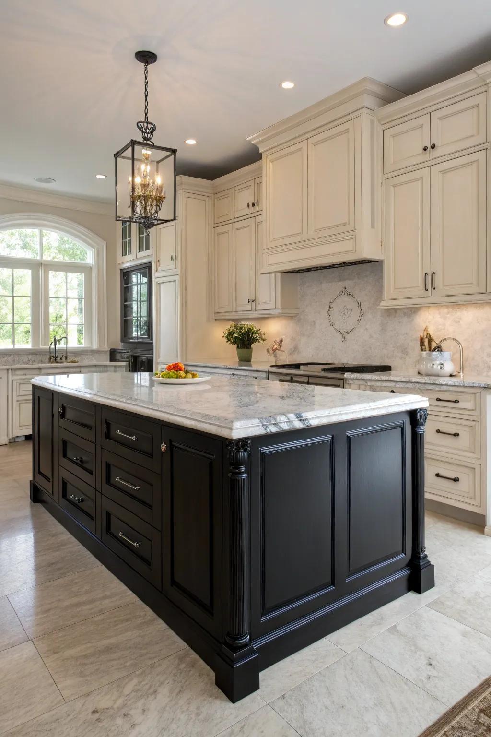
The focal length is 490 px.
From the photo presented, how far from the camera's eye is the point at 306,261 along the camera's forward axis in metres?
4.13

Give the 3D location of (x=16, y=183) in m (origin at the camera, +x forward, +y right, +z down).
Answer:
(5.93, -2.78, -2.25)

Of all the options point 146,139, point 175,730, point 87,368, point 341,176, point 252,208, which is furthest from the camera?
point 87,368

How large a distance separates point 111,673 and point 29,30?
11.5ft

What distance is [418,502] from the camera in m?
2.23

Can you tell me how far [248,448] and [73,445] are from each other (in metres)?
1.68

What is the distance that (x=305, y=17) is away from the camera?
113 inches

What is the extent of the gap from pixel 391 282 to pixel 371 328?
63 cm

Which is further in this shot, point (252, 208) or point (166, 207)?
point (252, 208)

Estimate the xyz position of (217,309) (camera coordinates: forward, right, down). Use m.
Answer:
(5.63, -0.32, -0.68)

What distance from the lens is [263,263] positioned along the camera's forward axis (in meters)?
4.78

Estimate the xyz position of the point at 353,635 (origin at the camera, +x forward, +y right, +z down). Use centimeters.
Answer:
(192, 42, 105)

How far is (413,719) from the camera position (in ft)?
4.88

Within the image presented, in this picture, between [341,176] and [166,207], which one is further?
[341,176]

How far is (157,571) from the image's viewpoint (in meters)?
2.04

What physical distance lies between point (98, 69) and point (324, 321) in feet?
9.05

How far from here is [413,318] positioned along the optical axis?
390cm

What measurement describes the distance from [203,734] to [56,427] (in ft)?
7.06

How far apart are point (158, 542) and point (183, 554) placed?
0.20 meters

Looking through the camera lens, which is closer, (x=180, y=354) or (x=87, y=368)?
(x=180, y=354)

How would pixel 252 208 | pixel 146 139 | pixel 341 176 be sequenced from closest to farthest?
pixel 146 139, pixel 341 176, pixel 252 208

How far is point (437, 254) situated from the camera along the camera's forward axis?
3.39 meters

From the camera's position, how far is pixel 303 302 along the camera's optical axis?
194 inches
